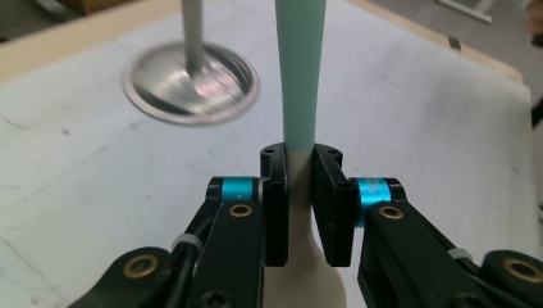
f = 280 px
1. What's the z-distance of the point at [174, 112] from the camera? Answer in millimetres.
around 277 mm
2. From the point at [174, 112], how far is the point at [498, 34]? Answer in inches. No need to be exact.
around 120 in
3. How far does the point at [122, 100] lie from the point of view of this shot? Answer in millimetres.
around 279 mm
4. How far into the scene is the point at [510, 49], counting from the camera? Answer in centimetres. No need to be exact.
around 218 cm
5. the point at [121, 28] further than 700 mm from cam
no
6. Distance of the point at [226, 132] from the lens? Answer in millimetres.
around 278 mm
